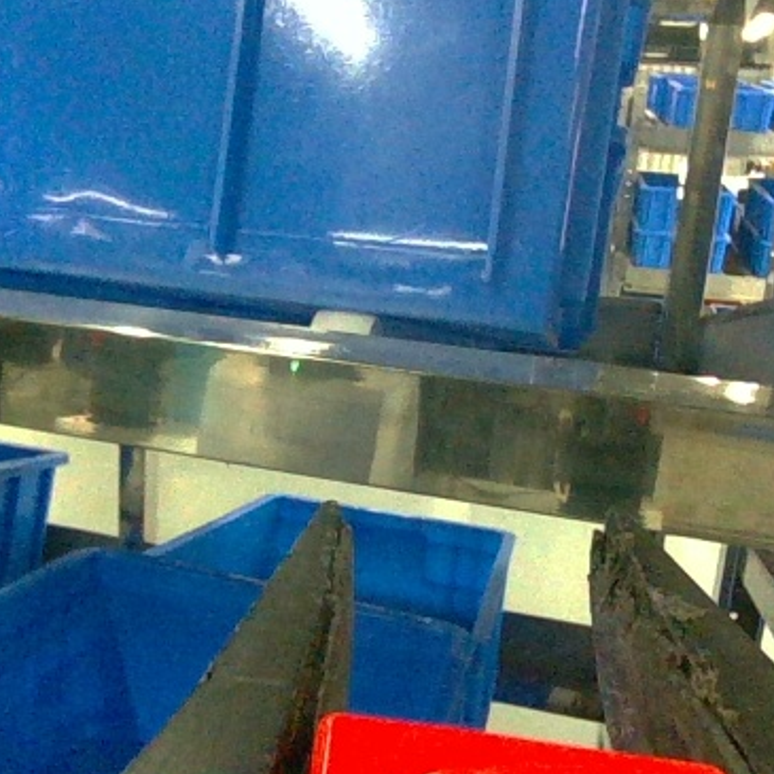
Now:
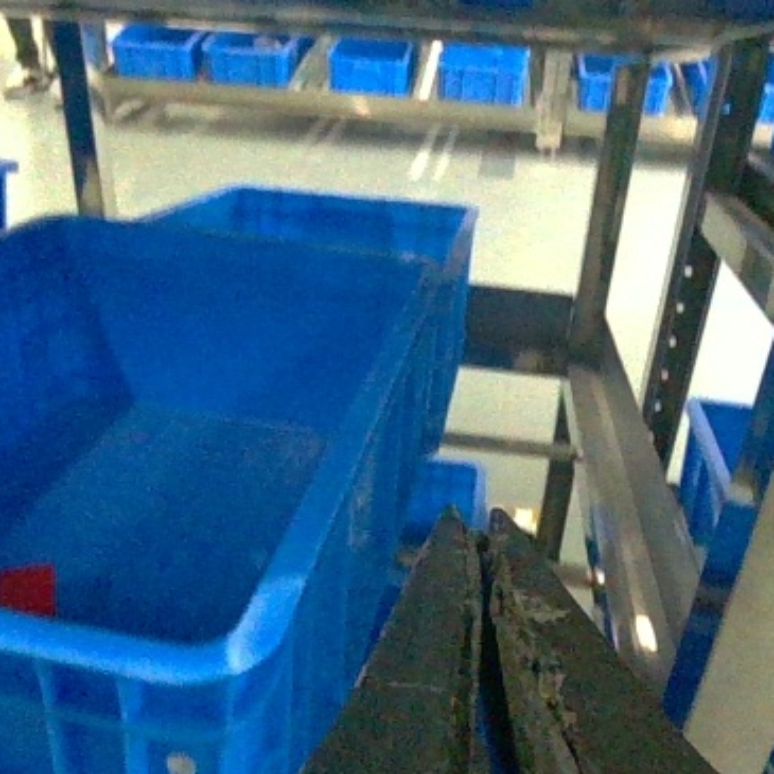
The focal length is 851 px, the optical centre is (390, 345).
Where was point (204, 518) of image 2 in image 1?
out of view
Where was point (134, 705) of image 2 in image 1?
out of view
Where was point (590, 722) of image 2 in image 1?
on the gripper
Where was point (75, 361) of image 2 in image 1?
[89, 700]
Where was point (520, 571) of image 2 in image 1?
on the gripper
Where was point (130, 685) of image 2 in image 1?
out of view
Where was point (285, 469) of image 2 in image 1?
out of view
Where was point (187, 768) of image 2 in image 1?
out of view
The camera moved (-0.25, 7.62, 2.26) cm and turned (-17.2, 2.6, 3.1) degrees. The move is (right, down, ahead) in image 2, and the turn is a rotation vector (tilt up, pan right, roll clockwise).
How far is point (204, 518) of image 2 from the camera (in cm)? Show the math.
Match in image 1: out of view, so can't triangulate
Depth ≈ 60.1 cm
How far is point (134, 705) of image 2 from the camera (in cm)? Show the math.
Match in image 1: out of view, so can't triangulate
Depth ≈ 26.2 cm
